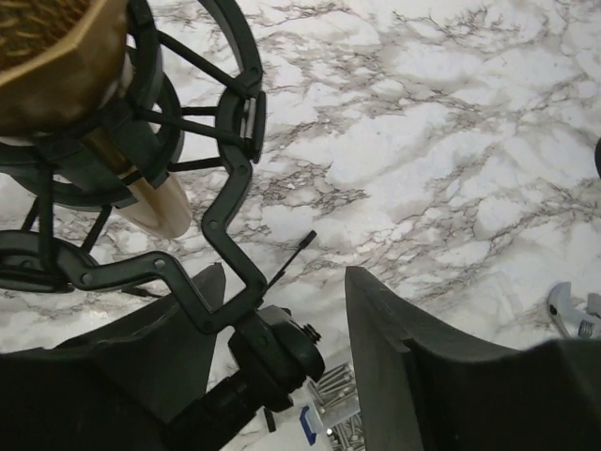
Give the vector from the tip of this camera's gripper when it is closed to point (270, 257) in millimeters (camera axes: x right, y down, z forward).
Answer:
(-28, 11, 243)

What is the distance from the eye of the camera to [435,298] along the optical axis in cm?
42.0

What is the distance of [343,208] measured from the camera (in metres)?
0.420

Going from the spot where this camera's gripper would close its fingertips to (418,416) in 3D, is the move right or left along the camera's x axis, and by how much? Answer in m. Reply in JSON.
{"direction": "right", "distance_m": 0.027}

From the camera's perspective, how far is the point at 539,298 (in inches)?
17.58

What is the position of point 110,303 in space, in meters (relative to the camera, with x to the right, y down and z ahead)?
(-0.186, 0.071, 0.353)

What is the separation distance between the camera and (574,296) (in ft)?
1.499

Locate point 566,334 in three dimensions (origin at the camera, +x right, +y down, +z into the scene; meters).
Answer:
(0.317, 0.125, 0.437)

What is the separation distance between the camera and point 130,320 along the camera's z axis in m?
0.089

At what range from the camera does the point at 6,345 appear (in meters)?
0.330

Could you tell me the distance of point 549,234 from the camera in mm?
468

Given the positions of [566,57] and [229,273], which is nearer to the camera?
[229,273]

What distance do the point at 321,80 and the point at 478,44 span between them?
243 millimetres

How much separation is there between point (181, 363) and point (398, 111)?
0.436 meters

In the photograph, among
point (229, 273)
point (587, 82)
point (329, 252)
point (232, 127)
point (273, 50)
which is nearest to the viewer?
point (232, 127)

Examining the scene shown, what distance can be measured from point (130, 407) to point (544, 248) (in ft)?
1.707

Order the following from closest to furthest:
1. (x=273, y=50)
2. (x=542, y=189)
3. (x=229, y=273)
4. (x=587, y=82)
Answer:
(x=229, y=273), (x=273, y=50), (x=542, y=189), (x=587, y=82)

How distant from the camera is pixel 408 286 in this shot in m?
0.417

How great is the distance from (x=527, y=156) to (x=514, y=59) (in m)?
0.146

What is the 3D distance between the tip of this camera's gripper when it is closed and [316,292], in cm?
25.1

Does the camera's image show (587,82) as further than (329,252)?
Yes

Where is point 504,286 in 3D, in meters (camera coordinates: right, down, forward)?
(0.243, 0.068, 0.441)

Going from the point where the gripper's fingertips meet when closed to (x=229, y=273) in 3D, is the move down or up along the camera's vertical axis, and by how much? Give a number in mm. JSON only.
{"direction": "down", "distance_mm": 27}

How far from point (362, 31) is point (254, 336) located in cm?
49.0

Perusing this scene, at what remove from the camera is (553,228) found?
0.471 meters

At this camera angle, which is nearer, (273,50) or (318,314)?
(318,314)

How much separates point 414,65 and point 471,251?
25.1 cm
